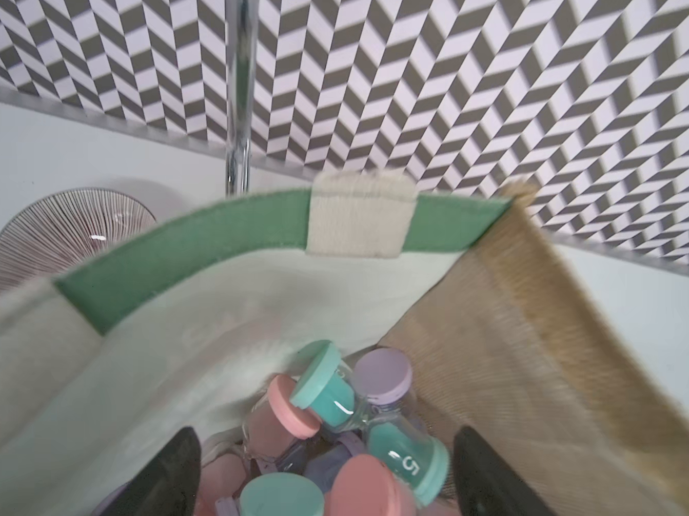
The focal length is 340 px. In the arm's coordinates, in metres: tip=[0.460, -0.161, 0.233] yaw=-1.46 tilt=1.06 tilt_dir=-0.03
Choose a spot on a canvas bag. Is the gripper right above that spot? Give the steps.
Canvas bag: pixel (268, 227)
Where the gripper would land: (240, 459)
Gap right in the image: about -0.012 m, ignoring height (the point only appears right of the landing spot because of the viewpoint)
Gap up in the image: about 0.065 m
Image right, in the arm's axes = (cos(yaw), sin(yaw)) = (cos(-1.46), sin(-1.46)) = (0.111, -0.994)
Image up, in the arm's axes = (-sin(yaw), cos(yaw)) = (0.994, 0.111)
Move = gap right * image right + gap up * image up = -0.012 * (0.111, -0.994) + 0.065 * (0.994, 0.111) = (0.063, 0.019) m
Target = tip + move = (0.460, -0.161) + (0.063, 0.019) = (0.523, -0.142) m
Length of the move = sqrt(0.063^2 + 0.019^2) = 0.066 m
Lined up (within 0.02 m)? 0.066 >= 0.02, so no
